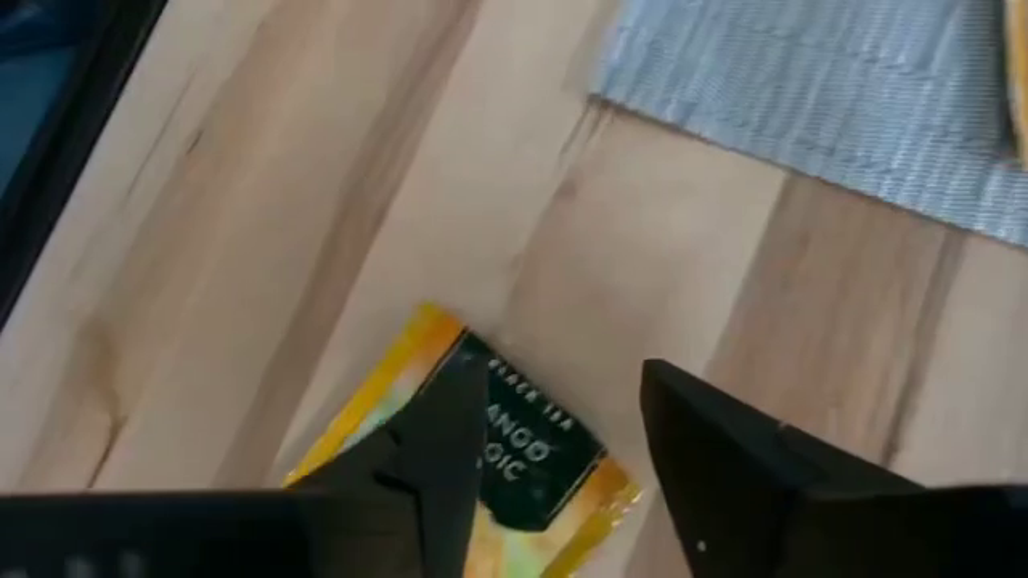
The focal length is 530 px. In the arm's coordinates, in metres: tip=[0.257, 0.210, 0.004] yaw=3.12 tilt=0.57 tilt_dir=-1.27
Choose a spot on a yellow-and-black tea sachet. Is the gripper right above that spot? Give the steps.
Yellow-and-black tea sachet: pixel (514, 466)
Where the gripper would land: (580, 381)
Offset right in the picture ≈ -0.015 m
Offset up in the picture ≈ -0.019 m
Picture right, in the arm's axes = (cos(yaw), sin(yaw)) = (cos(3.12), sin(3.12)) = (-1.000, 0.022)
Picture up, in the arm's axes = (-sin(yaw), cos(yaw)) = (-0.022, -1.000)
Move = offset right × picture right + offset up × picture up = -0.015 × (-1.000, 0.022) + (-0.019) × (-0.022, -1.000) = (0.015, 0.019) m
Target = tip + move = (0.257, 0.210) + (0.015, 0.019) = (0.272, 0.229) m
Distance to move = √(0.015² + 0.019²) = 0.024 m
Lined up (within 0.02 m)? 0.024 ≥ 0.02, so no
